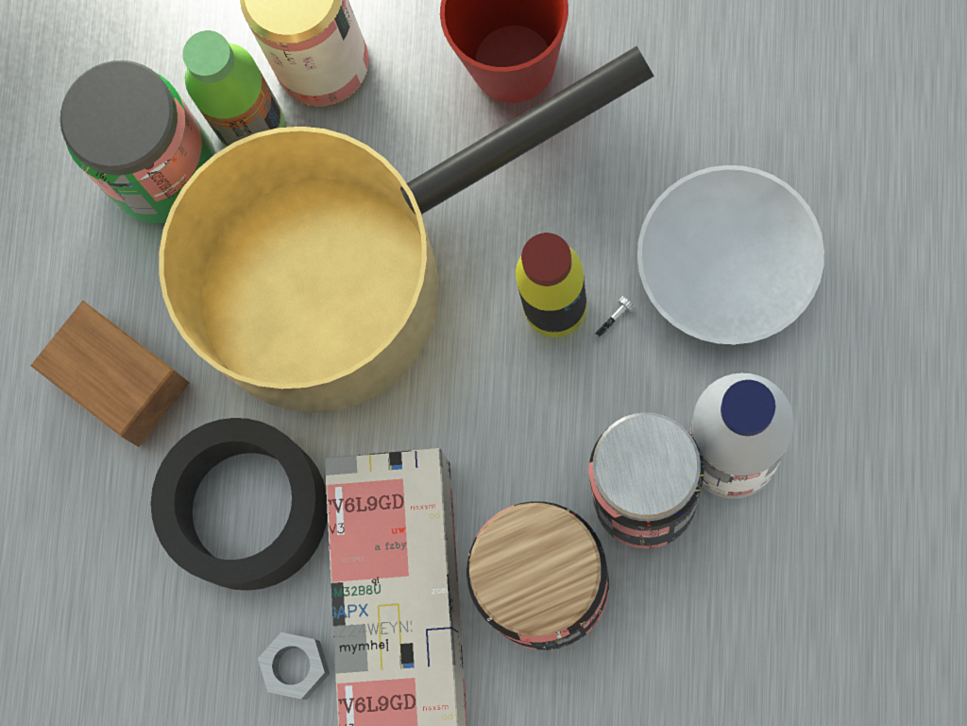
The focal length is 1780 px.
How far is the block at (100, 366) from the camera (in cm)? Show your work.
Actual span ≈ 8.8 cm
Endpoints: (57, 332), (163, 415)
Span in pixels = √((163 - 57)² + (415 - 332)²) = 135 px
Distance from the camera = focal length × actual span / span in pixels = 1780 × 8.8 / 135 = 116.0 cm
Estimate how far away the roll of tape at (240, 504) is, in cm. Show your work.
Actual span ≈ 11.3 cm
Endpoints: (161, 464), (318, 543)
Span in pixels = √((318 - 161)² + (543 - 464)²) = 176 px
Distance from the camera = focal length × actual span / span in pixels = 1780 × 11.3 / 176 = 114.3 cm
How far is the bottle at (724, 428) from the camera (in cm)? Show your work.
Actual span ≈ 5.6 cm
Endpoints: (694, 413), (781, 457)
Span in pixels = √((781 - 694)² + (457 - 413)²) = 97 px
Distance from the camera = focal length × actual span / span in pixels = 1780 × 5.6 / 97 = 102.8 cm
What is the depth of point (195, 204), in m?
1.153
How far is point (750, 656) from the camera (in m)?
1.132
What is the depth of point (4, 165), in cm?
124.5
